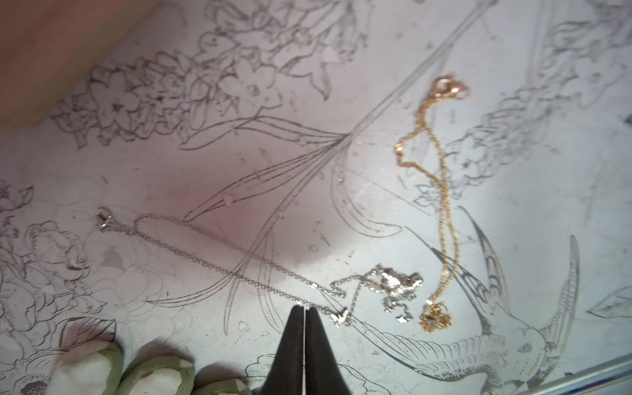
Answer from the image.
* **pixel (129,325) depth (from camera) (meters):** 0.129
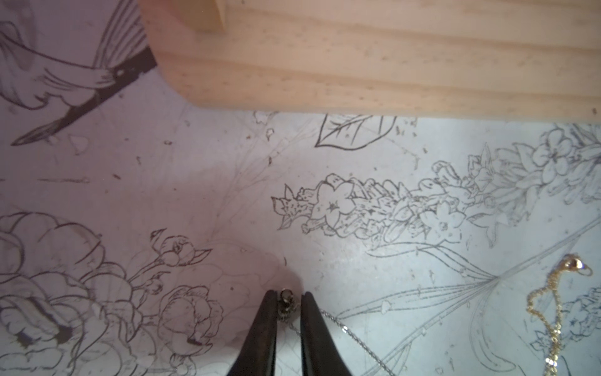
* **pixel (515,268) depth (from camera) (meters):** 0.106
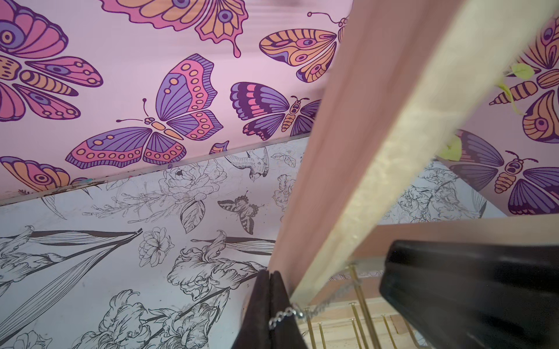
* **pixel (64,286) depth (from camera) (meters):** 0.288
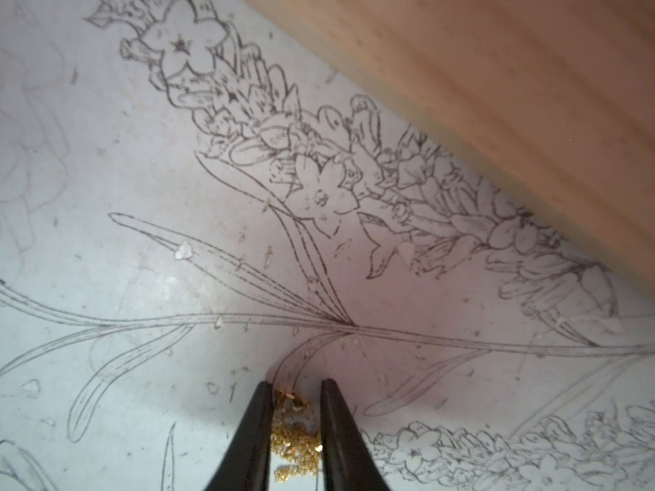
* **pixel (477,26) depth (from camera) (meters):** 0.068
